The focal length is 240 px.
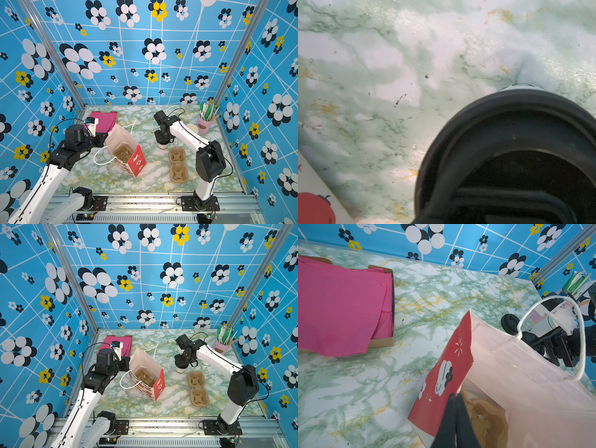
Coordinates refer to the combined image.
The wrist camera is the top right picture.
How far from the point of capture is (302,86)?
9.47 inches

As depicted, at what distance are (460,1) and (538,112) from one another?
0.134 meters

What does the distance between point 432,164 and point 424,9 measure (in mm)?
135

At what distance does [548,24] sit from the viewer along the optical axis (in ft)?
0.558

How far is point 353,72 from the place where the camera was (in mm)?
225

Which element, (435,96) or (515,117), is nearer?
(515,117)

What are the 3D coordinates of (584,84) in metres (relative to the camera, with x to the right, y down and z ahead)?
(0.114, -0.020, 0.174)

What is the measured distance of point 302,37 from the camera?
0.228 meters

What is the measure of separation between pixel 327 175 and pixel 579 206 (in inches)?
9.20

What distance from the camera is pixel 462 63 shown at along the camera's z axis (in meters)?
0.198

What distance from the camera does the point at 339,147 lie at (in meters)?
0.249

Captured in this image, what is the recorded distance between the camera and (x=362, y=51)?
0.716 feet

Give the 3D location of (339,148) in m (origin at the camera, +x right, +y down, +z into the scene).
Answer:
(-0.087, 0.027, 0.249)

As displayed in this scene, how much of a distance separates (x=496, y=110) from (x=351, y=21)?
0.171 metres

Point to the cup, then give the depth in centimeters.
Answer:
[517, 161], 7.7 centimeters

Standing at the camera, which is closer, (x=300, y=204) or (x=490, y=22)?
(x=490, y=22)

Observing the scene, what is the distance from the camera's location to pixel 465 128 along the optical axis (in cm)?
9.2
